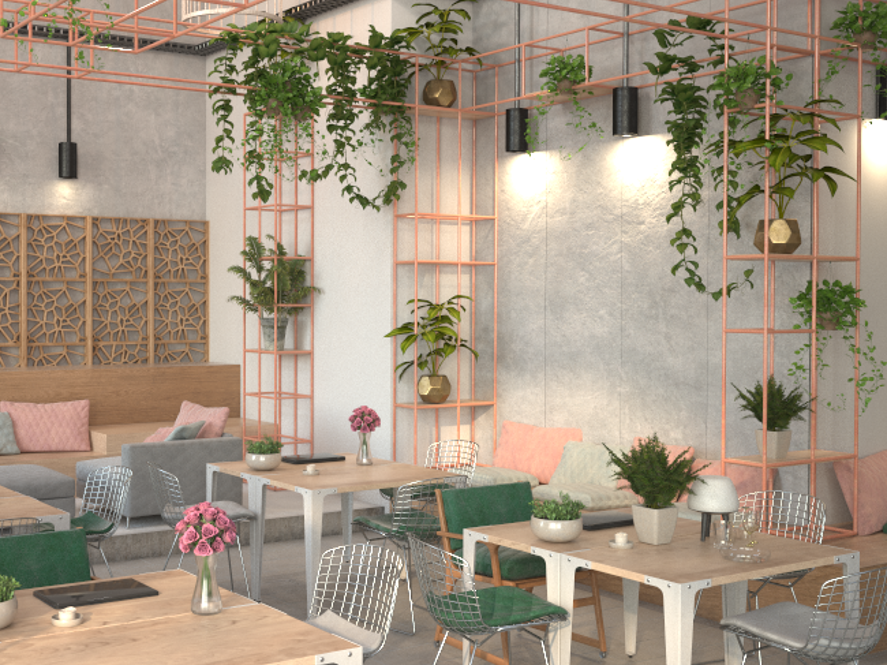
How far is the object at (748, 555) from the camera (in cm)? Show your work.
Opposite edges: (720, 553), (771, 556)
Physical size ~ 22.4 cm
Size in the image = sqrt((771 - 720)**2 + (556 - 553)**2) = 51 px
Focal length ~ 1210 px
Distance from the camera = focal length * physical size / size in the image = 1210 * 22.4 / 51 = 531.5 cm
